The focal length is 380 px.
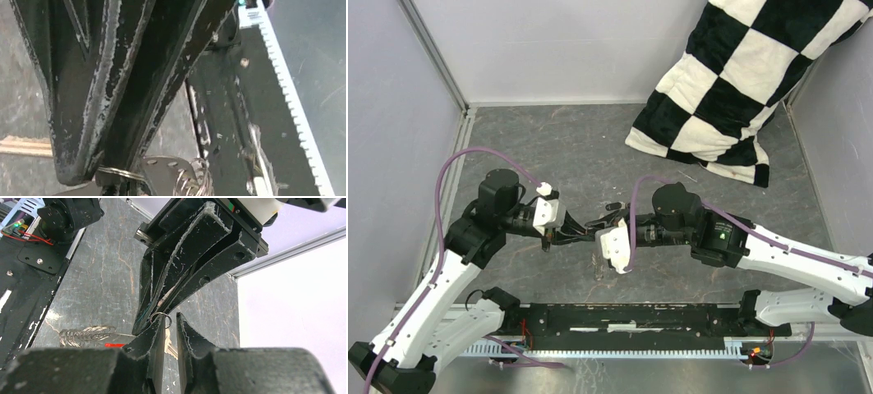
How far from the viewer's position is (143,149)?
0.365ft

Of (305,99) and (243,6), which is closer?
(305,99)

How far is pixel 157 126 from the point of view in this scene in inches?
4.29

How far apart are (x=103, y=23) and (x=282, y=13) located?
515mm

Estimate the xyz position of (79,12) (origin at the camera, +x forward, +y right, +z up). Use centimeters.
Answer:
(9.7, -2.4, 2.2)

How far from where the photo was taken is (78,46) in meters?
0.100

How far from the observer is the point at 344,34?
541 millimetres

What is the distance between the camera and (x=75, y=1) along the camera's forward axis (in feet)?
0.319

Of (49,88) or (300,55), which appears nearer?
(49,88)

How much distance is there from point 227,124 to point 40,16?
0.372 m

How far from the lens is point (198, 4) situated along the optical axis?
0.323 feet

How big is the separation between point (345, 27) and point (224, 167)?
26.9 cm

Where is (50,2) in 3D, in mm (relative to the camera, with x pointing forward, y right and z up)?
(113, -37, 28)

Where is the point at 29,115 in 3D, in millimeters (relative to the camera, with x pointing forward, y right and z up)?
(472, -184, -22)

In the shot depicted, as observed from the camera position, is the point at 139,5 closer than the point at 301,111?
Yes

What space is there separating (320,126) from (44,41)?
413 millimetres

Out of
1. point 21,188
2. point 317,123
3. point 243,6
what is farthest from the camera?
point 243,6

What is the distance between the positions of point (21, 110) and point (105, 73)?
426mm

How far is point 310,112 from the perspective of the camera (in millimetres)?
474

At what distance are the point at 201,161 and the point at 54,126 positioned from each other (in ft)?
1.132

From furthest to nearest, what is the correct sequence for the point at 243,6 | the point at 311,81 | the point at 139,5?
the point at 243,6
the point at 311,81
the point at 139,5

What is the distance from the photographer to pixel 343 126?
46.4 cm

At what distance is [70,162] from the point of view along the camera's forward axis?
0.100 m
